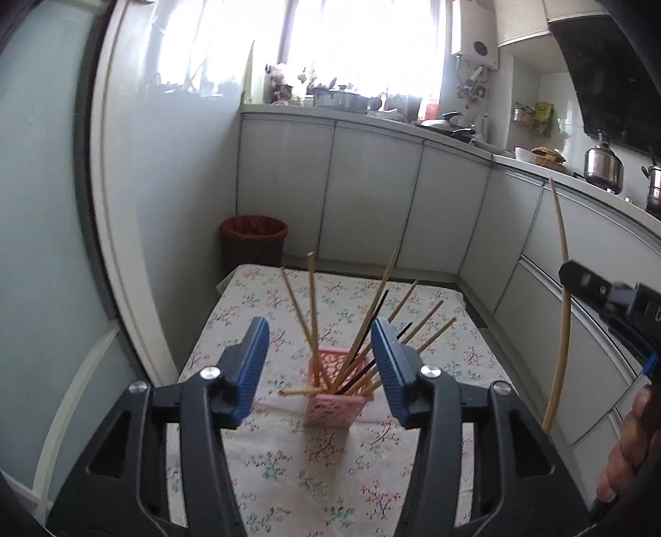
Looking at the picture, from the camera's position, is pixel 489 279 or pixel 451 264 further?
pixel 451 264

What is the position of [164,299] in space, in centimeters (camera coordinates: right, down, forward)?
(-38.5, 9.7, 54.4)

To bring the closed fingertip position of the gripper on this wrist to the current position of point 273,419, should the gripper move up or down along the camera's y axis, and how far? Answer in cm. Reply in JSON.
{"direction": "down", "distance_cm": 18.4}

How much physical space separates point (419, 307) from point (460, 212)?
0.797 m

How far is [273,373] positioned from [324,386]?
11.0 centimetres

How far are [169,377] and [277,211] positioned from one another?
0.874m

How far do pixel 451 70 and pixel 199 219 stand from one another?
5.797 feet

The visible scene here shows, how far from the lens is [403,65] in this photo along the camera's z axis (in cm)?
128.5

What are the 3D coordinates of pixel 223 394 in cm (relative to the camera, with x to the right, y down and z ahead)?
(-3.1, 4.4, 7.0)

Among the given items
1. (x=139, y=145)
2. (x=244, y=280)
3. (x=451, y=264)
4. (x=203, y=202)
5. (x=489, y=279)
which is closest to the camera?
(x=139, y=145)

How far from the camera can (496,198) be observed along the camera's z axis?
3.199ft

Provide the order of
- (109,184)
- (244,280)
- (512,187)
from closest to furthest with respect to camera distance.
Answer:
(109,184), (244,280), (512,187)

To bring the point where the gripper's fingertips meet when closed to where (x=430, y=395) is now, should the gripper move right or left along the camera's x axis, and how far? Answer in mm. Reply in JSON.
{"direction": "right", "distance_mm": 36}

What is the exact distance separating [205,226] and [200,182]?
0.156m

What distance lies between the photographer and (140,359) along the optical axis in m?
0.269

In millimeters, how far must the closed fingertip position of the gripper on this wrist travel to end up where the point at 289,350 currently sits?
313

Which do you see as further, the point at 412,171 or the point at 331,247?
the point at 331,247

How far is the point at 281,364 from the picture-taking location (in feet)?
1.269

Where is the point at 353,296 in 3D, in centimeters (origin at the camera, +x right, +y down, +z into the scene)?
(7.8, 8.3, 58.0)

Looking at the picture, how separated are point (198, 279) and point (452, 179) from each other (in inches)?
45.24

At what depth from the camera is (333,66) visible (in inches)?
52.06

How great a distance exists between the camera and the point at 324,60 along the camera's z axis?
4.288 feet

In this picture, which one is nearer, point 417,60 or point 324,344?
point 324,344

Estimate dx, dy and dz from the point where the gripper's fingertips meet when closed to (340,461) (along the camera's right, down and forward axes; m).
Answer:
(0.027, 0.223, 0.120)

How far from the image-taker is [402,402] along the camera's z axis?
69mm

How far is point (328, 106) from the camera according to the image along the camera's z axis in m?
0.931

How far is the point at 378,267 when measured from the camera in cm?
125.9
